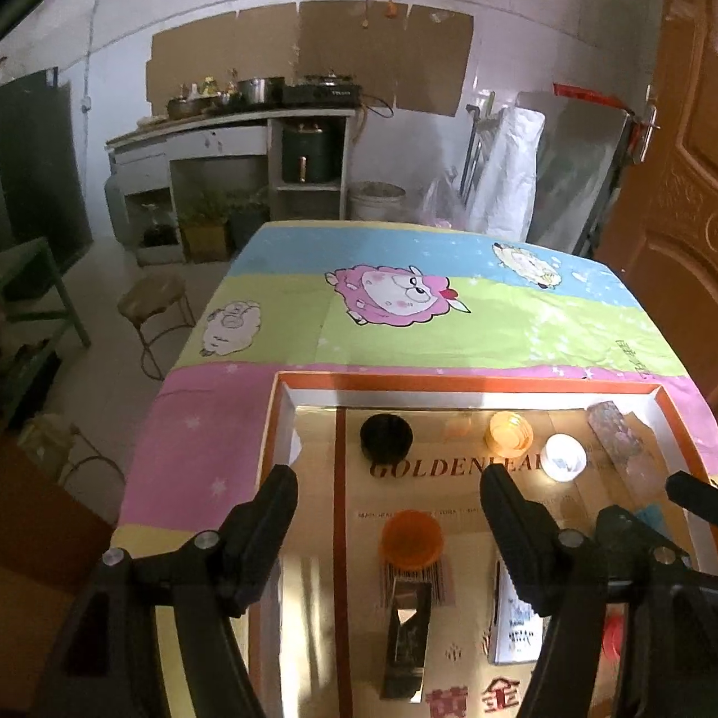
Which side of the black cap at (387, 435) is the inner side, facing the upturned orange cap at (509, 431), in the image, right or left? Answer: right
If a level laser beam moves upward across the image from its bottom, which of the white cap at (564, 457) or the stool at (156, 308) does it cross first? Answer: the white cap
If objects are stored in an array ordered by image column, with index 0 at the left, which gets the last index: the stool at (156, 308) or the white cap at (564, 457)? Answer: the white cap
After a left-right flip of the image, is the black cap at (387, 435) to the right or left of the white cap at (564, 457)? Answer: right
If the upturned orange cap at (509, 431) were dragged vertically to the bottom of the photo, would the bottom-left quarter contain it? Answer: no
